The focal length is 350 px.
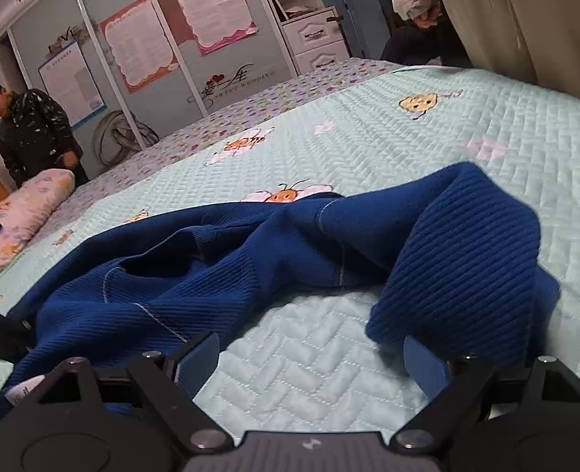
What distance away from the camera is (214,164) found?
766 mm

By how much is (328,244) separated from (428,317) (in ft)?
0.410

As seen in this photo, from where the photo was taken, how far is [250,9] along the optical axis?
81.99 inches

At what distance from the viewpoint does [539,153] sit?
0.304 m

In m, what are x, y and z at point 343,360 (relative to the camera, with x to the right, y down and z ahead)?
(0.034, 0.080, 0.214)

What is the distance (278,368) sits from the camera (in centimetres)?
22.9

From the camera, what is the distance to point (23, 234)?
3.934 ft

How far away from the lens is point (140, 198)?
81.9 cm

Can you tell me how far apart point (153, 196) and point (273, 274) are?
594 millimetres

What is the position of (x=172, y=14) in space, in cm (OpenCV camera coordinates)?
(-86.0, -158.5, 203.8)

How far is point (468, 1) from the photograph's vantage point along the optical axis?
474 mm

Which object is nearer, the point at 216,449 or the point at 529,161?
the point at 216,449

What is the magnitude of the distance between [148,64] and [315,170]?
2.338 meters

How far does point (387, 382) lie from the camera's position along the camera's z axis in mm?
187

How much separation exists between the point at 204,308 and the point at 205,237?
0.092 metres

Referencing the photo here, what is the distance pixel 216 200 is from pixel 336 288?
0.344 meters

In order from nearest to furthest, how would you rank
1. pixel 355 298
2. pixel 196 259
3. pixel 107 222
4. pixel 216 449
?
1. pixel 216 449
2. pixel 355 298
3. pixel 196 259
4. pixel 107 222

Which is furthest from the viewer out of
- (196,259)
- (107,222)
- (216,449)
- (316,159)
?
(107,222)

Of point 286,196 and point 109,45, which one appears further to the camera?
point 109,45

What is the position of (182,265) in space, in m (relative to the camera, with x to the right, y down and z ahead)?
(-0.113, 0.030, 0.355)

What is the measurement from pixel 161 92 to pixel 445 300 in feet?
8.673

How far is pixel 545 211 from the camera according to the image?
237mm

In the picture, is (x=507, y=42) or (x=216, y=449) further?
(x=507, y=42)
